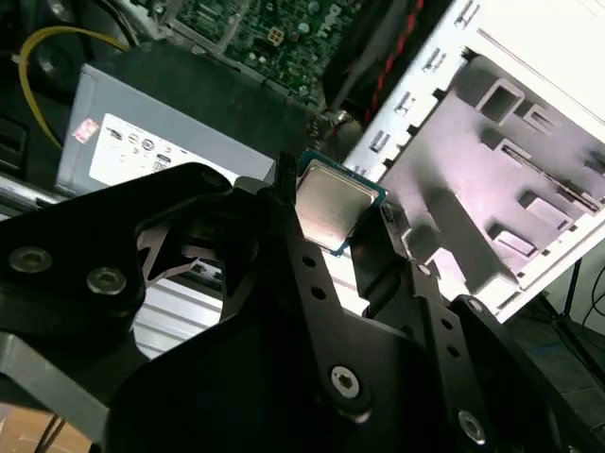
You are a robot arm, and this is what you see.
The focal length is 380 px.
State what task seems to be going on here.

Handling a CPU during computer assembly or disassembly

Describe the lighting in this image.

Uneven; bright at upper right, dark around the gripper

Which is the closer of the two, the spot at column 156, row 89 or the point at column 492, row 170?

Looks like the spot at column 156, row 89.

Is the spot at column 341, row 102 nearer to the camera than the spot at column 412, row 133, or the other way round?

The spot at column 341, row 102 is closest.

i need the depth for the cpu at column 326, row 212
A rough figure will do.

Somewhere near 6 inches.

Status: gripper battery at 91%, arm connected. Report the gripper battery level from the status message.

The gripper battery is at 91%.

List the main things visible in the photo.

Black gripper, square chip, power supply, green circuit board, computer case, cables

